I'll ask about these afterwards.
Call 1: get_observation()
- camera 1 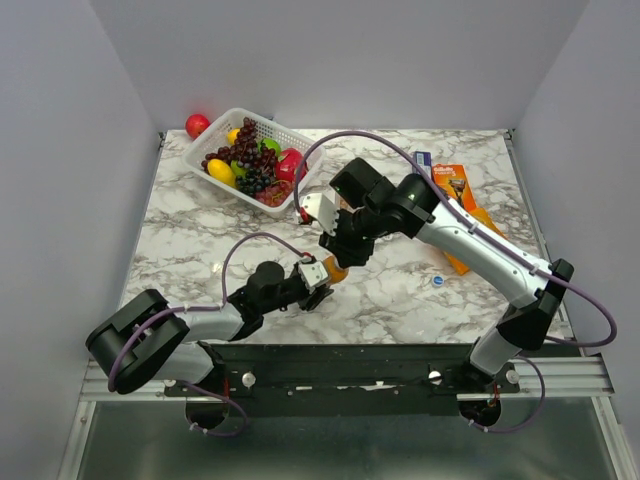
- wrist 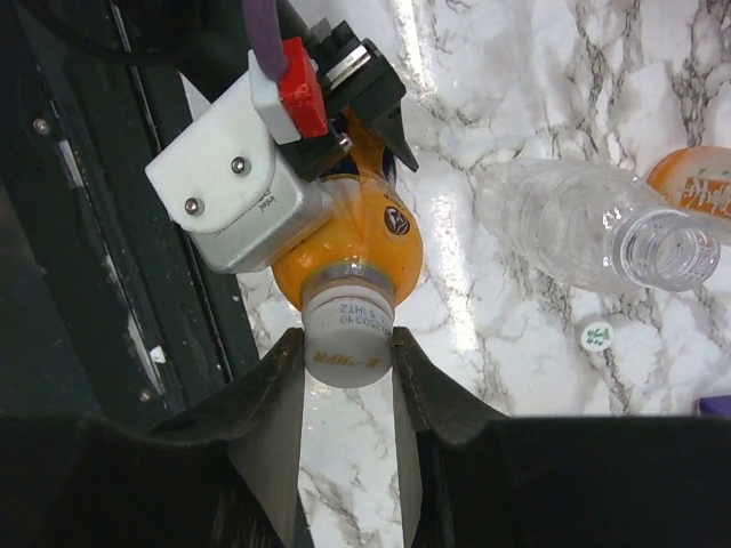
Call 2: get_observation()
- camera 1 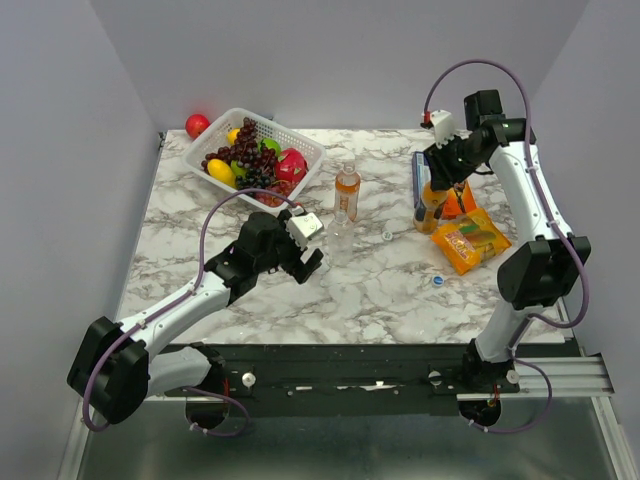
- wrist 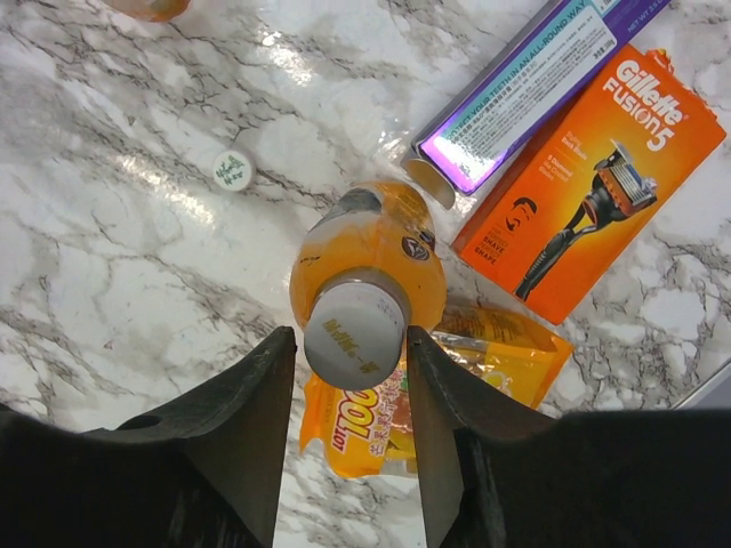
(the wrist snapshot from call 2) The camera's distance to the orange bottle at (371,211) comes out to 18.9 centimetres.
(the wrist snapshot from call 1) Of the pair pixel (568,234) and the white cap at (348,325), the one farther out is pixel (568,234).
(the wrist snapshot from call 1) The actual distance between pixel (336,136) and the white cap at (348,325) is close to 5.7 centimetres.
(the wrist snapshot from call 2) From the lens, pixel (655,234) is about 34.9 centimetres away.
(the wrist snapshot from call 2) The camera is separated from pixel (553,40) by 27.1 centimetres.
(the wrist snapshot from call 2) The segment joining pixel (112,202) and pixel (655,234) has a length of 41.9 centimetres.
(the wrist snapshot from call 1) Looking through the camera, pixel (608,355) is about 40.1 centimetres away.
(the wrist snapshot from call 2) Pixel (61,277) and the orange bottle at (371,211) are 29.8 centimetres apart.
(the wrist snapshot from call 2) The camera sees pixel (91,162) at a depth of 32.8 centimetres.
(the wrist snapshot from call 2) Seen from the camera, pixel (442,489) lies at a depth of 7.9 centimetres.
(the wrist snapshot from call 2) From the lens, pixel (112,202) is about 33.7 centimetres away.
